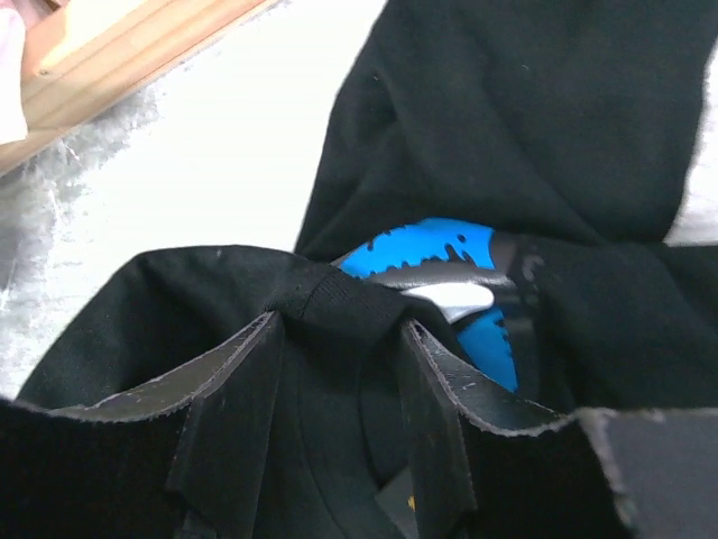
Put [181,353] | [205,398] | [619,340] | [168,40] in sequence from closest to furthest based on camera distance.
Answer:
[205,398], [619,340], [181,353], [168,40]

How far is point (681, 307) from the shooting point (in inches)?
5.85

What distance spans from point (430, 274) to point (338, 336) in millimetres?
40

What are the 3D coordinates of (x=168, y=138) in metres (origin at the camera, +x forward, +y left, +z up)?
(0.233, 0.101, 0.071)

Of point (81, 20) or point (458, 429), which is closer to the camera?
point (458, 429)

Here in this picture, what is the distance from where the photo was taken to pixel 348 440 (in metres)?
0.16

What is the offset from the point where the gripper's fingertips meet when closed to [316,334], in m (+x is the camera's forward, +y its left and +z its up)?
(0.001, 0.008, -0.003)

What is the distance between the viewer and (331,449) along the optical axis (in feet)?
0.52

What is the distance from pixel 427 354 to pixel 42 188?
260mm

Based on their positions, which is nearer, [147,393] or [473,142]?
[147,393]

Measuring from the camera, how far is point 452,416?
0.228 ft

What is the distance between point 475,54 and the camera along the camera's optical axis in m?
0.19

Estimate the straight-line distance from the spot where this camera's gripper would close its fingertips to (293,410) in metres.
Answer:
0.04

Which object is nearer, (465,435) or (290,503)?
(465,435)

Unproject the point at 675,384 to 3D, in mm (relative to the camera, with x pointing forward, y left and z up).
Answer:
(145, -106, -37)

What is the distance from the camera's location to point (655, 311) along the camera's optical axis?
149 mm

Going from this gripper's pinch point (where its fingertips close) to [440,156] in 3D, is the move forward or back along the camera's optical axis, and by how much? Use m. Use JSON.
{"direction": "forward", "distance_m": 0.035}

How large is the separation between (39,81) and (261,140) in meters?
0.10

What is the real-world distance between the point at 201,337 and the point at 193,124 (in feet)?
0.39

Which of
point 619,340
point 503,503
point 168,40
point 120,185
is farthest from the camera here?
point 120,185

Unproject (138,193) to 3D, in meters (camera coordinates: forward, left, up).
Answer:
(0.243, 0.122, 0.044)

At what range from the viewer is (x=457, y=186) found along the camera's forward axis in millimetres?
183

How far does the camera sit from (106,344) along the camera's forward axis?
6.34 inches

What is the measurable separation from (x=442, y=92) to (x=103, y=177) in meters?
0.19

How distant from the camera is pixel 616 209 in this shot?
0.18 m

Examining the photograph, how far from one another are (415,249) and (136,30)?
0.496ft

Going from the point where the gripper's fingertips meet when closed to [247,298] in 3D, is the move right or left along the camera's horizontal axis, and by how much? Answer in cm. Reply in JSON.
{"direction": "left", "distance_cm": 3.5}
